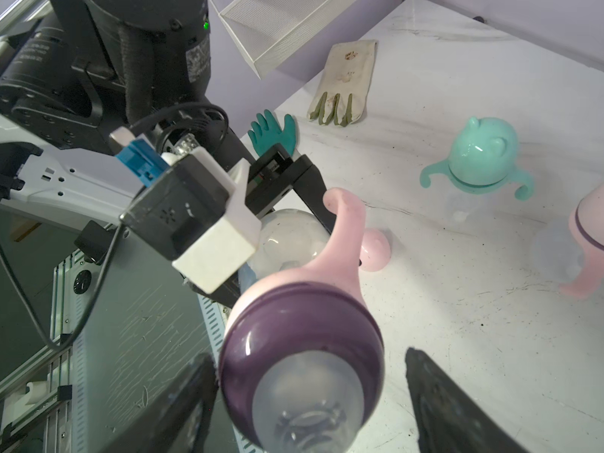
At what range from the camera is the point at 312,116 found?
0.622 m

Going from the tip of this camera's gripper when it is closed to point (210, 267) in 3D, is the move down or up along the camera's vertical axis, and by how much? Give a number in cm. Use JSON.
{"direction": "up", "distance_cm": 3.3}

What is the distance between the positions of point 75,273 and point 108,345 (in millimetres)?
295

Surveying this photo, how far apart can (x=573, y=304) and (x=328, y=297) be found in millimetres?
428

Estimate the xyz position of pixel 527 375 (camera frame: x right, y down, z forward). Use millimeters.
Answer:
(291, 178, 324)

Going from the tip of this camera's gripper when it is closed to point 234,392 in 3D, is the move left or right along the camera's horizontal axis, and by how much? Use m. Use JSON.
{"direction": "left", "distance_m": 0.025}

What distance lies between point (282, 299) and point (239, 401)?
1.34 inches

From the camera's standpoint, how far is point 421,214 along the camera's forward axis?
1.469ft

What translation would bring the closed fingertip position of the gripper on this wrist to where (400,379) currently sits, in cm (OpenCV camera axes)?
(14.2, 16.1, 27.9)

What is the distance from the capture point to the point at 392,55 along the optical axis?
60.6cm

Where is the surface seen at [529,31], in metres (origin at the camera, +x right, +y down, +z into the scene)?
(0.465, -0.371, 0.501)

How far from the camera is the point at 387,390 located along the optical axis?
1.232 ft

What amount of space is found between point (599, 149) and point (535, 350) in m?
0.304

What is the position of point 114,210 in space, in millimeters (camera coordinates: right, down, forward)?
(-283, -22, 389)

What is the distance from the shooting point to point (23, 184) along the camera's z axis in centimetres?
32.1

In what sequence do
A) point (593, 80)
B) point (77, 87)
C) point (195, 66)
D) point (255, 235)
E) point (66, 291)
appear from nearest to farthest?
point (255, 235), point (195, 66), point (77, 87), point (593, 80), point (66, 291)

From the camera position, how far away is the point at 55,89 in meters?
0.164

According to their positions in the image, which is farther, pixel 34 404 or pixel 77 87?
pixel 34 404

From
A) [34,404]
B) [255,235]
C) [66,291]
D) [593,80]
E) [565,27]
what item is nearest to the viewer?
[255,235]

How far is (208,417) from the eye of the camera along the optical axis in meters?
0.095

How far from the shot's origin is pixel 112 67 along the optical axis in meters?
0.151

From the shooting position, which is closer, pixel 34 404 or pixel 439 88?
pixel 439 88

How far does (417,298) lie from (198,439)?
387 millimetres

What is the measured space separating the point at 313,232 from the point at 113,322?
693 mm

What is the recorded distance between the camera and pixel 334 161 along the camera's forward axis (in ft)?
1.836

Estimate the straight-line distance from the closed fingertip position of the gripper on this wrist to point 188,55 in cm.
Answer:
15.5

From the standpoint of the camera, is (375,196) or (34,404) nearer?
(375,196)
